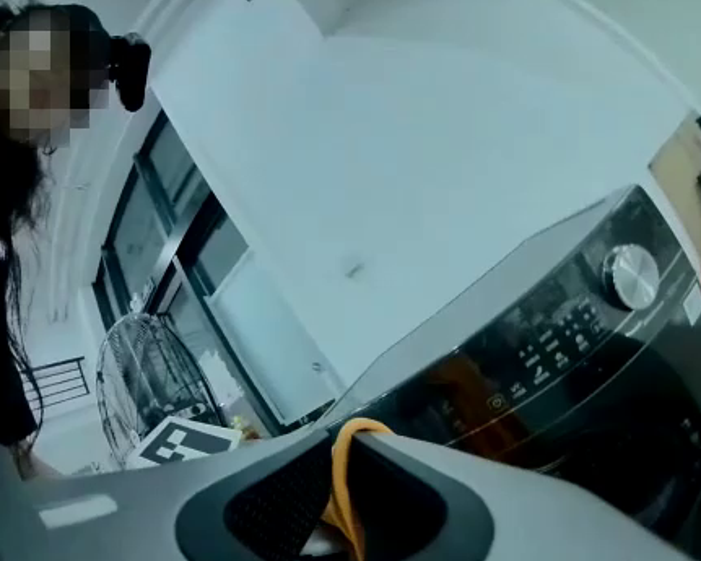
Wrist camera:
farther from viewpoint the spot at 202,256 vs the spot at 309,254:
The spot at 202,256.
farther from viewpoint the spot at 365,290 vs the spot at 547,400:
The spot at 365,290.
farther from viewpoint the spot at 285,418 vs the spot at 409,326:
The spot at 285,418.
distance from camera to the spot at 309,322:
1.182 m.
